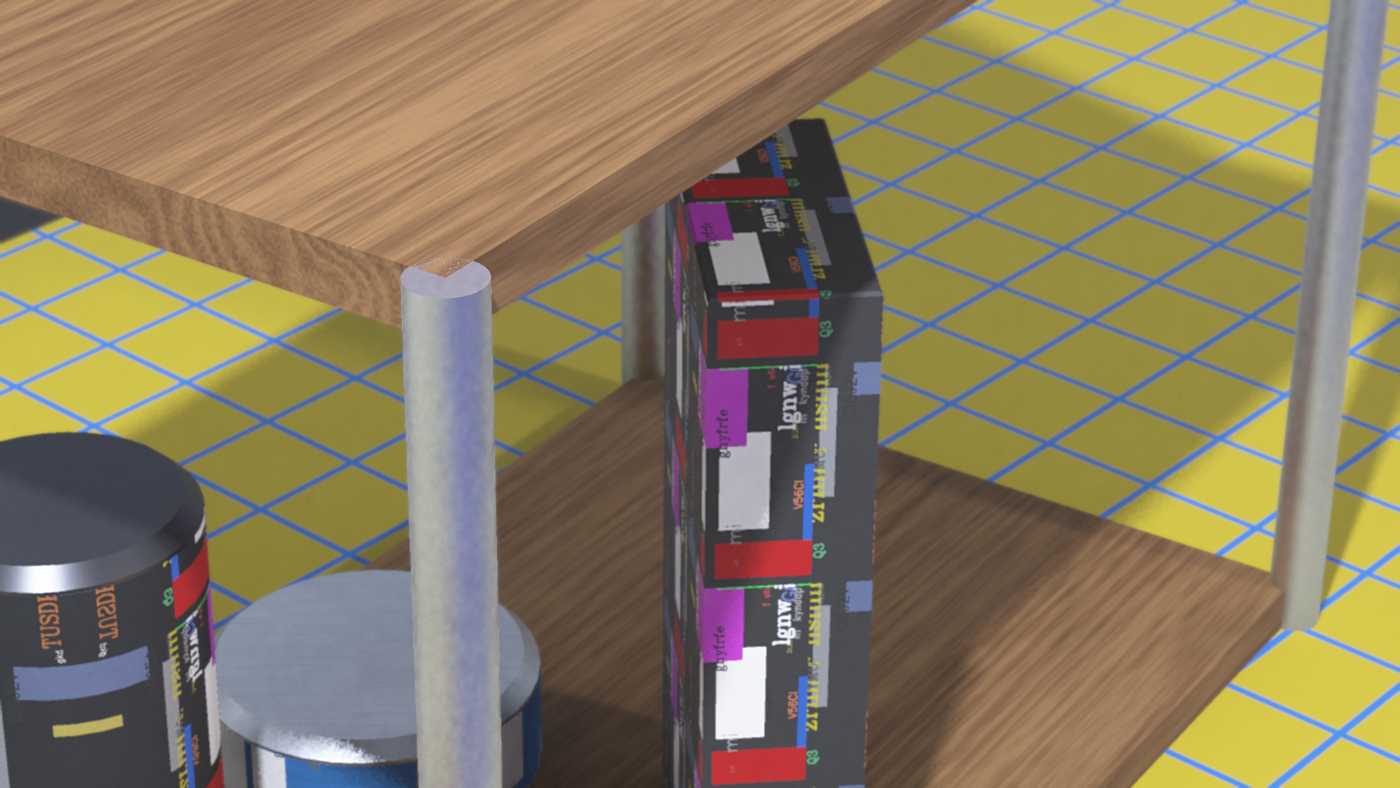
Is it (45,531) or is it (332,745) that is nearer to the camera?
(45,531)

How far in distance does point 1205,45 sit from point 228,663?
0.595 metres

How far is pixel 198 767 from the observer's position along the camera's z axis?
0.775m

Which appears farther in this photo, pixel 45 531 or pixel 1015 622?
pixel 1015 622

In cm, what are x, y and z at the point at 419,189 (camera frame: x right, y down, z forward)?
(-4.8, -3.5, 58.6)

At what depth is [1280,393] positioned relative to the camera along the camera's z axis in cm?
108.1

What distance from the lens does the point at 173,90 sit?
2.037 feet

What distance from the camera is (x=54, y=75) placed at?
626 mm

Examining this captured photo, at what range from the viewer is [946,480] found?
1.008 m

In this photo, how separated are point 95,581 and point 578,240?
19.1 centimetres

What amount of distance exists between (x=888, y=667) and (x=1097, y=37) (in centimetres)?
47.0

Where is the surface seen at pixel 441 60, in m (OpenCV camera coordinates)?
(-0.047, -0.061, 0.634)

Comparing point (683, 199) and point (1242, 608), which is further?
point (1242, 608)

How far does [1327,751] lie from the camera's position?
2.986 ft

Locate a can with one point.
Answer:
(349, 688)

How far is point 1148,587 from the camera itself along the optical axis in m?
0.958

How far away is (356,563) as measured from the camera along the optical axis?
988mm

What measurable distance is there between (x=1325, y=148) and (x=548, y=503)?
24.8 cm
